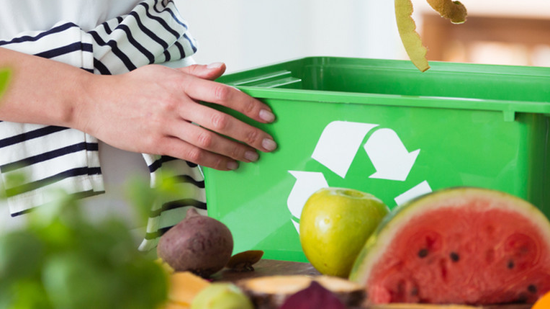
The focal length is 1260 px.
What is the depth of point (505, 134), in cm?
102.4
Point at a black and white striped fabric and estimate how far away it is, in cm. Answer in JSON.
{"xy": [51, 141], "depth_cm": 123.4}
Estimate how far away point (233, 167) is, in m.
1.149
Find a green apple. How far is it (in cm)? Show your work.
Pixel: (337, 227)
Edge pixels: (312, 265), (361, 191)
Apparent size = √((361 - 312)² + (265 - 191)²) = 89 px
Physical size ≈ 7.0 cm
Depth = focal length × physical size / apparent size = 1260 × 7.0 / 89 = 99.1 cm
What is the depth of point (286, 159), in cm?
112.2
